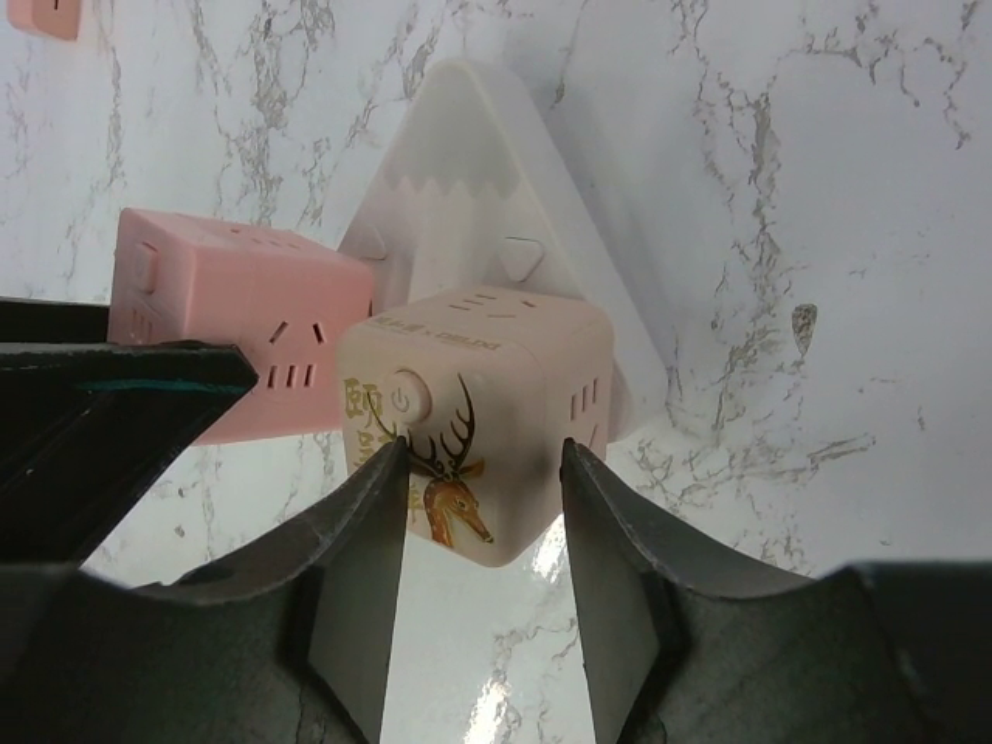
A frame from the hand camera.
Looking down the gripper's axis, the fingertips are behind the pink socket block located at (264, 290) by 4.8 centimetres.
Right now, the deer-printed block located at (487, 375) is 2.6 centimetres from the gripper tips.
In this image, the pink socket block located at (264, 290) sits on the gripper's left.
